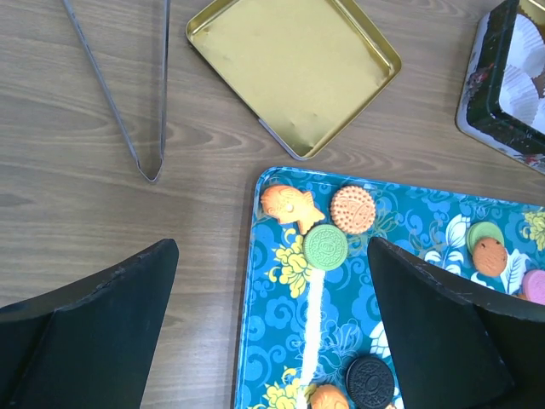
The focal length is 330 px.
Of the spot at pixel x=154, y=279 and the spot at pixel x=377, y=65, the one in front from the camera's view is the spot at pixel x=154, y=279.
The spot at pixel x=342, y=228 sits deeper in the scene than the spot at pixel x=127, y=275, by 22 centimetres.
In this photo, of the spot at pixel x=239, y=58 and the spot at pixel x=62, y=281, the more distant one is the spot at pixel x=239, y=58.
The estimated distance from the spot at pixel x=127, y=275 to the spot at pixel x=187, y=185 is 21 centimetres.
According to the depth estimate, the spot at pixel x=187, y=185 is 30 centimetres from the camera.
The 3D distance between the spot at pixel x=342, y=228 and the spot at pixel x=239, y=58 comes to 20 centimetres.
